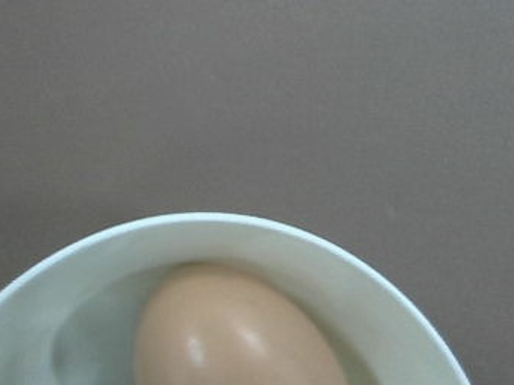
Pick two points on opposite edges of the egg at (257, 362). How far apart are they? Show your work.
True size ≈ 4.5 cm
Edges: (135, 362), (337, 362)
Size in the image = 337 − 135 = 202 px
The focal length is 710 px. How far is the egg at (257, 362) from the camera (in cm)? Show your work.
Distance = focal length × true size / size in the image = 710 × 4.5 / 202 = 15.8 cm
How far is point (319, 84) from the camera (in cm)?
21.1
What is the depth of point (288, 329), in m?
0.155
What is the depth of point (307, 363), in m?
0.151
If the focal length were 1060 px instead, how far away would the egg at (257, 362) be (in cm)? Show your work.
Distance = focal length × true size / size in the image = 1060 × 4.5 / 202 = 23.6 cm
